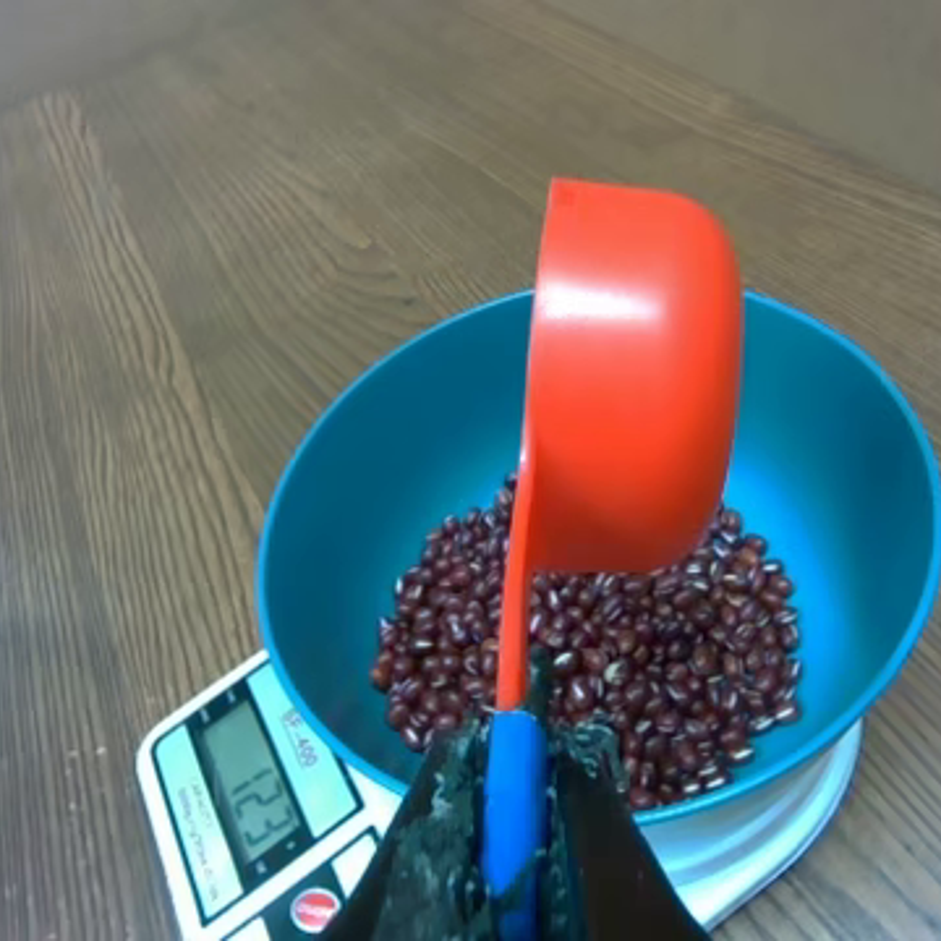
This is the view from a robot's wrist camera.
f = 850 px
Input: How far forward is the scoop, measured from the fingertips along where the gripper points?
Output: 35 mm.
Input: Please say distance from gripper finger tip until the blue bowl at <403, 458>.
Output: 186 mm.
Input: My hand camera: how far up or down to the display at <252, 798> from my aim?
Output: 135 mm down.
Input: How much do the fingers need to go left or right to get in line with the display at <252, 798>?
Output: 91 mm to the left.
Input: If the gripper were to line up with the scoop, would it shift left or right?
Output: Right.
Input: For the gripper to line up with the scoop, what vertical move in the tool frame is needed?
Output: 42 mm up.
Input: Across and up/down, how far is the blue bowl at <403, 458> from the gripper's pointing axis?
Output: 44 mm to the left and 39 mm down.
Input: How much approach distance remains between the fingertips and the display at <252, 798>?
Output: 127 mm.
